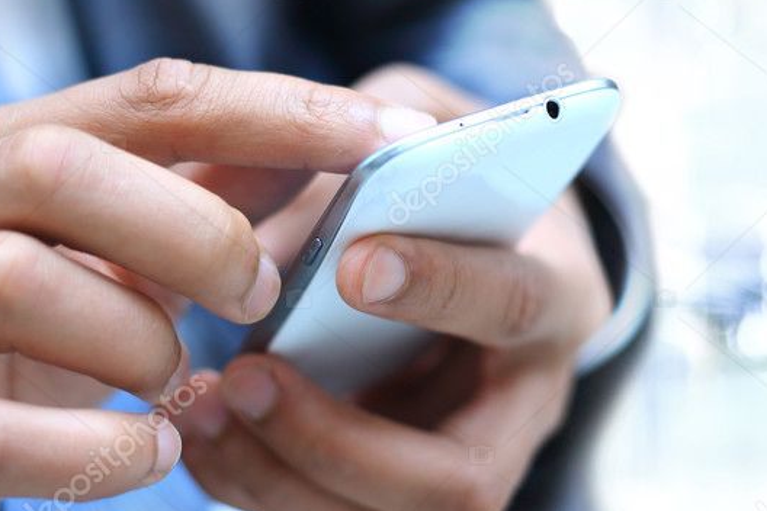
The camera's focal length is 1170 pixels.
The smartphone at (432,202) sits 276 mm from the camera.
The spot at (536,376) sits 364 mm from the camera.
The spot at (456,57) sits 404 mm from the camera.
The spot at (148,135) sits 263 mm from the camera.
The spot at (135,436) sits 237 mm from the camera.
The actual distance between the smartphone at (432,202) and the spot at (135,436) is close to 87 mm.
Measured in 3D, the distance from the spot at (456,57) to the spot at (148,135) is 164 mm.
